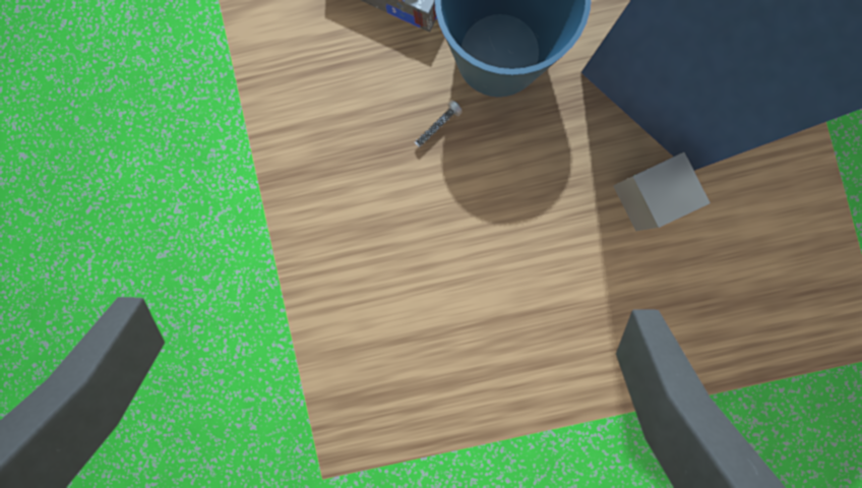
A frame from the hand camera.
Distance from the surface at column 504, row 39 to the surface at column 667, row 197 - 15.3 cm
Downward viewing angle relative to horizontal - 87 deg
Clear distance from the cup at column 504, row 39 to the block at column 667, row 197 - 8.3 cm
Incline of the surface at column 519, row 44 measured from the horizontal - 0 deg
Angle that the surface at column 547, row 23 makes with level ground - 80 deg
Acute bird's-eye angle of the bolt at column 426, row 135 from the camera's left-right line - 44 deg
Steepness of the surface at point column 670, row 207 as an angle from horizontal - 0 deg
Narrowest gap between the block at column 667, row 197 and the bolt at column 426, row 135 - 11.5 cm
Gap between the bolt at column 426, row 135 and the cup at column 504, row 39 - 1.6 cm
